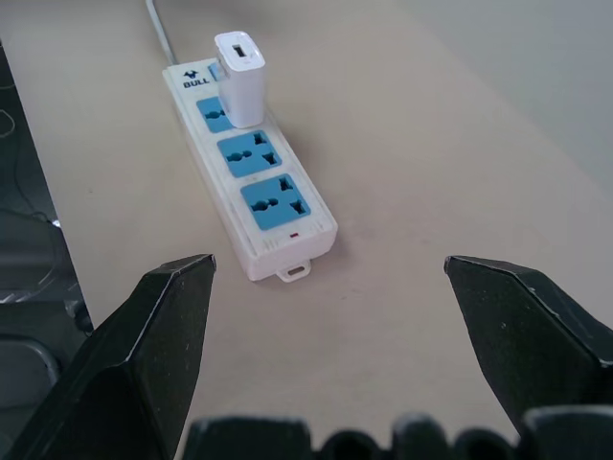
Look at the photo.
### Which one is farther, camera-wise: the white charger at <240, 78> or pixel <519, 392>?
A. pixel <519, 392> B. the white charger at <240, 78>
B

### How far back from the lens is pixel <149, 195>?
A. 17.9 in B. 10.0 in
B

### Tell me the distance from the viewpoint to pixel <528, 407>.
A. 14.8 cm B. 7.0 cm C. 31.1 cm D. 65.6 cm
B

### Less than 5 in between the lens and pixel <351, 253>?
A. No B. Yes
A

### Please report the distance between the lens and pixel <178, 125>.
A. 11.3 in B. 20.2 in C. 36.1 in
A

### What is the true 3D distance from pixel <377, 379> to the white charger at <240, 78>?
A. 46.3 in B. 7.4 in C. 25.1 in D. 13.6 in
B

